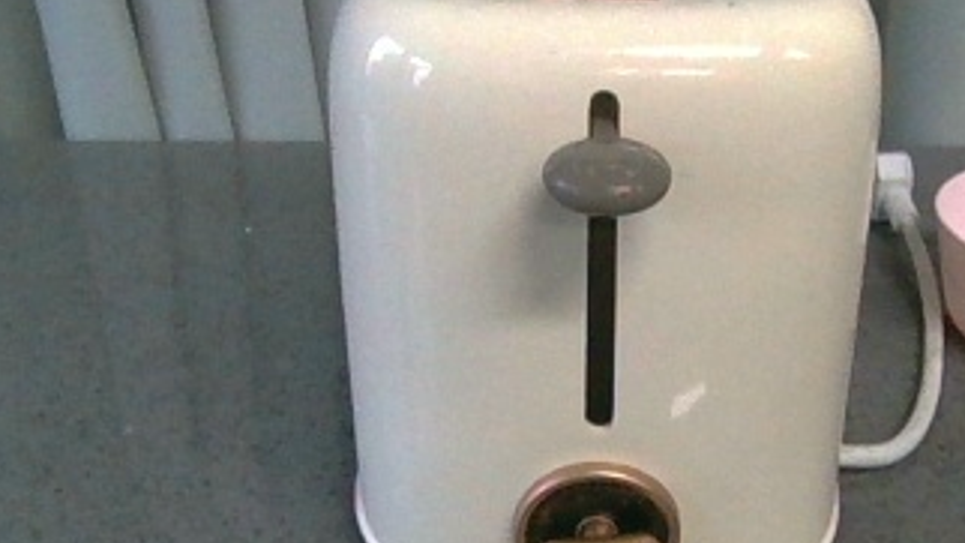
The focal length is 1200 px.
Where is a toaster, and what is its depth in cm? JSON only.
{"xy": [606, 157], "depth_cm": 22.4}
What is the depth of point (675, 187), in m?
0.244
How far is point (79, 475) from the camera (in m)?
0.373
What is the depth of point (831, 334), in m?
0.274
